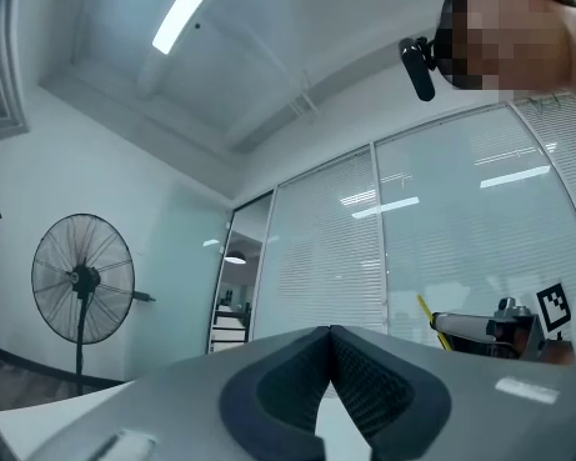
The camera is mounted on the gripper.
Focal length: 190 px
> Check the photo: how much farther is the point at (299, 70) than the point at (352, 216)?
1.8 feet
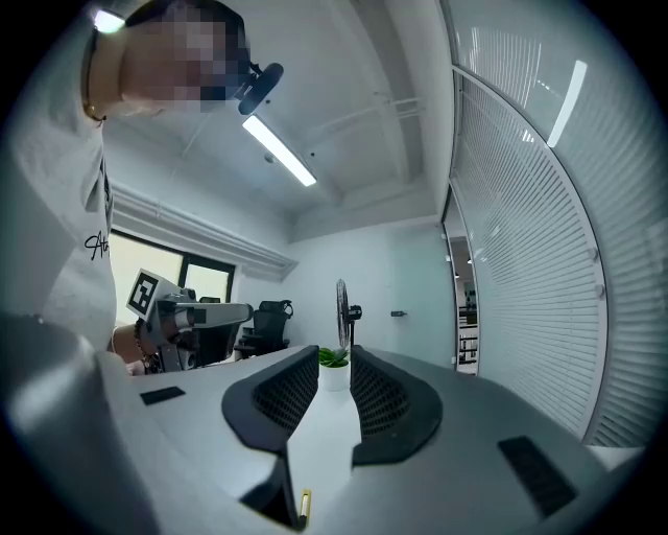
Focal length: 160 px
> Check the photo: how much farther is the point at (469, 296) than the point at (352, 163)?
11.9 feet
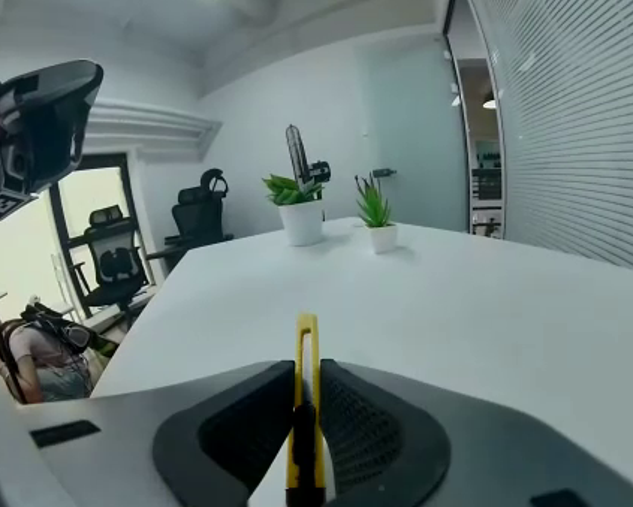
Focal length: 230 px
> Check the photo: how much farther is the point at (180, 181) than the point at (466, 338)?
8.2 feet
